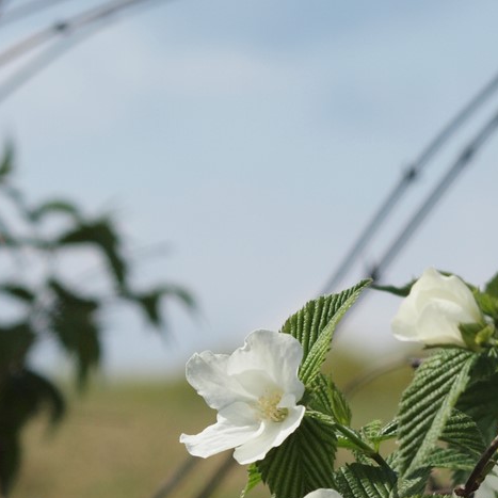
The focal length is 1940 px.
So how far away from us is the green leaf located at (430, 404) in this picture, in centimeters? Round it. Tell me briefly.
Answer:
In this image, the depth of the green leaf located at (430, 404) is roughly 57 centimeters.
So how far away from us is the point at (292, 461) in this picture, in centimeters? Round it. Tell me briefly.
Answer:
In this image, the depth of the point at (292, 461) is roughly 56 centimeters.
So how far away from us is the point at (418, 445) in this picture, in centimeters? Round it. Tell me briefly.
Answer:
In this image, the depth of the point at (418, 445) is roughly 57 centimeters.
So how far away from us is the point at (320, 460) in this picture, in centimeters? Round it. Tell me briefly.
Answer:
In this image, the depth of the point at (320, 460) is roughly 56 centimeters.
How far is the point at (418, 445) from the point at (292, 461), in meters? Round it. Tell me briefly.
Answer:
Going straight from the point at (418, 445) to the point at (292, 461) covers 0.04 meters.
